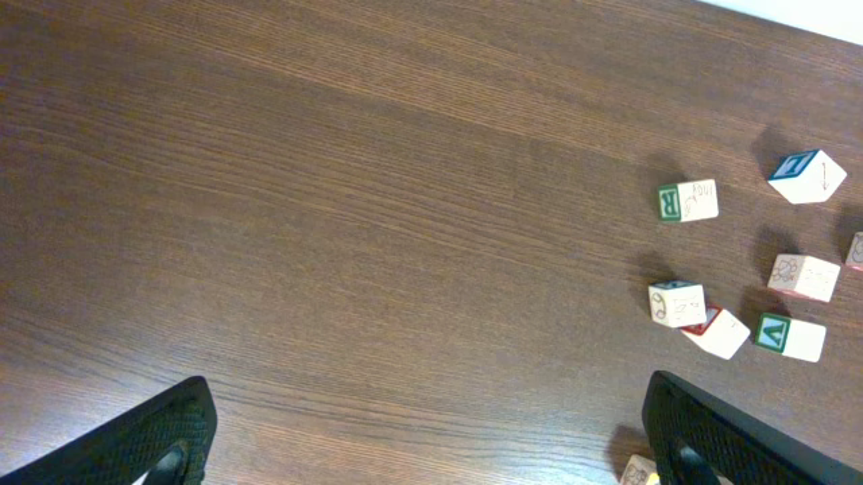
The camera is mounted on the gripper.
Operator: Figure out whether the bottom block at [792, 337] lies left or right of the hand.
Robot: right
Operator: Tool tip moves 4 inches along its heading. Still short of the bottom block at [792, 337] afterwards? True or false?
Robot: true
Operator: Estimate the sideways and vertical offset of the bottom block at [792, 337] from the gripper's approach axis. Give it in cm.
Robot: 29.1 to the right; 15.0 down
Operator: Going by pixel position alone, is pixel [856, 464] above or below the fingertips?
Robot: below
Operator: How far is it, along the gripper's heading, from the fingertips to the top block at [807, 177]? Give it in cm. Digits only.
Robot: 26.4
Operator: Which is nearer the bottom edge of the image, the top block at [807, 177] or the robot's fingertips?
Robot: the robot's fingertips
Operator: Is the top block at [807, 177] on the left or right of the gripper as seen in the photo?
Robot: right
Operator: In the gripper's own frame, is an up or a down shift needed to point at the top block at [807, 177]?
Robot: down
